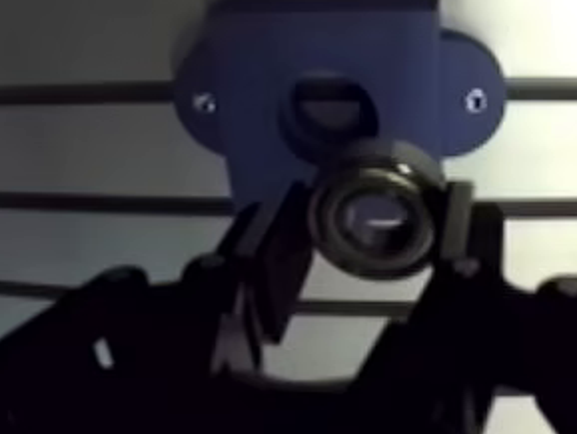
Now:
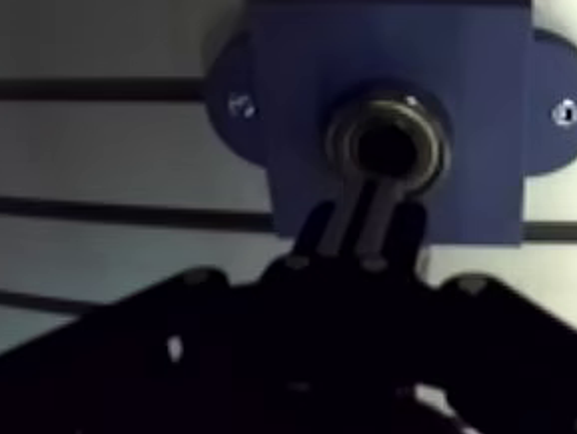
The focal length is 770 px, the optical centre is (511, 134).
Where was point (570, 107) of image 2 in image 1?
[478, 96]
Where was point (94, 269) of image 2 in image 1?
[80, 255]
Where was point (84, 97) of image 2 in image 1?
[70, 101]
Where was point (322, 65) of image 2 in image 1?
[269, 65]
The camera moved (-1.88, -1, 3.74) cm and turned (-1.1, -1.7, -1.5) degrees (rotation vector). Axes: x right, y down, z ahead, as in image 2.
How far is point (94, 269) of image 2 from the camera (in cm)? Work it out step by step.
In image 1: (80, 255)
Lens distortion: too large to triangulate
Depth by eye ≈ 26.3 cm
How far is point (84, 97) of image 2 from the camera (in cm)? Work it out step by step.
In image 1: (70, 101)
Lens distortion: too large to triangulate
Depth by eye ≈ 23.1 cm
